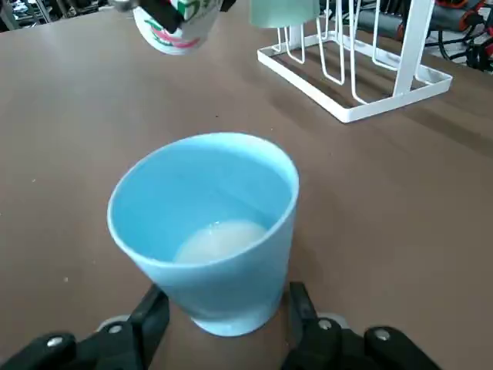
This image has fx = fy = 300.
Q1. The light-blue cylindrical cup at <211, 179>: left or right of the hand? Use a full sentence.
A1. Aligning the TCP with the light-blue cylindrical cup at <211, 179> requires a shift to the left.

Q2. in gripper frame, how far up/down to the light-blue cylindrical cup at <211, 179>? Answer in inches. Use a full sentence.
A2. The up/down move of the end effector in its own frame that lines it up with the light-blue cylindrical cup at <211, 179> is 2.3 in up.

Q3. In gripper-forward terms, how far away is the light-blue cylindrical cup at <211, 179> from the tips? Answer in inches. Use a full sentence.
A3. The forward offset of the light-blue cylindrical cup at <211, 179> from the gripper's fingertips along the gripper's pointing direction is 0.5 in.

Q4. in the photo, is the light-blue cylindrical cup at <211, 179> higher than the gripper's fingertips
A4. Yes.

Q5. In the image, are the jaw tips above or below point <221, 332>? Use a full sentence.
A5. In the image, the jaw tips are above point <221, 332>.

